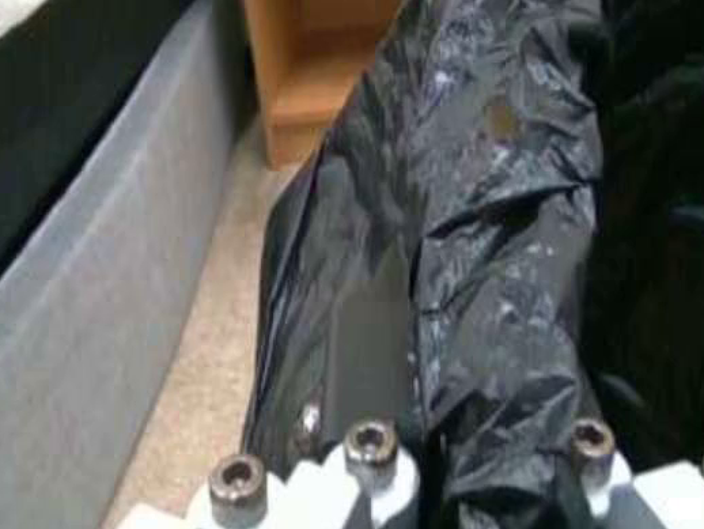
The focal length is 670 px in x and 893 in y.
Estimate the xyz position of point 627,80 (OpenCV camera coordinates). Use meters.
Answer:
(0.070, -0.035, 0.168)

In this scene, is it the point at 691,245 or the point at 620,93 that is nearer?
the point at 620,93

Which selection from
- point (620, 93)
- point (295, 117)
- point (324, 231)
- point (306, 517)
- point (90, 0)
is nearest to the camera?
point (306, 517)

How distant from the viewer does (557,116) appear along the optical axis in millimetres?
118

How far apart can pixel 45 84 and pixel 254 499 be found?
60.9 centimetres

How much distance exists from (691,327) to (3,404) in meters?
0.463

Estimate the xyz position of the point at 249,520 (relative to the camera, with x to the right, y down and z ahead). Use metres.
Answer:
(-0.014, 0.025, 0.088)

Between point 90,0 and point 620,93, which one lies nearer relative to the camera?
point 620,93

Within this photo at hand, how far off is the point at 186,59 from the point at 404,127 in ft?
2.628

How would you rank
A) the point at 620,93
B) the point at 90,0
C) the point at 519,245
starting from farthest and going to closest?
the point at 90,0 → the point at 620,93 → the point at 519,245

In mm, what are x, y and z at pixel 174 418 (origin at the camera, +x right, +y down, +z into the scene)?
(-184, 120, 695)

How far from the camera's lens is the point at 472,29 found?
0.126 metres

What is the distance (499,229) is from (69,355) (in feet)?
1.745

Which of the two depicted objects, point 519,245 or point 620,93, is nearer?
point 519,245

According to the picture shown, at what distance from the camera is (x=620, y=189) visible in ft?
0.620

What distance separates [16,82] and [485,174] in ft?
1.856

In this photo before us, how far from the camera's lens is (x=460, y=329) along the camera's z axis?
101 mm

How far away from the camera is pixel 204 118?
936 mm

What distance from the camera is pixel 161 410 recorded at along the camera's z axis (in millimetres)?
707

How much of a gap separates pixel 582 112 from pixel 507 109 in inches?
0.62

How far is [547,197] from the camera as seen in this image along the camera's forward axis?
0.111 meters

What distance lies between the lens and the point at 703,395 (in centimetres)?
22.0

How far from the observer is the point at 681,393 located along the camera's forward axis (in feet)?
0.722
